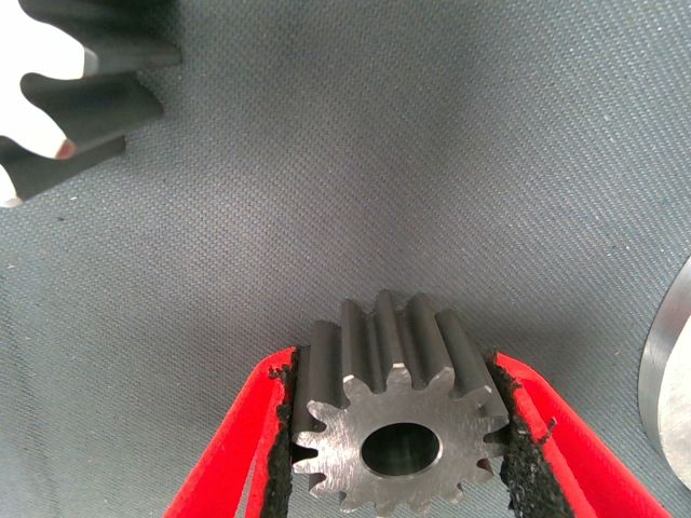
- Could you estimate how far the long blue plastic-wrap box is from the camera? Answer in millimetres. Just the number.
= Long blue plastic-wrap box not found.
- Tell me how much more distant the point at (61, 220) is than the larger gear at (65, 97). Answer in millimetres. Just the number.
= 27
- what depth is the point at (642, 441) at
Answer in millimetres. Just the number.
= 119
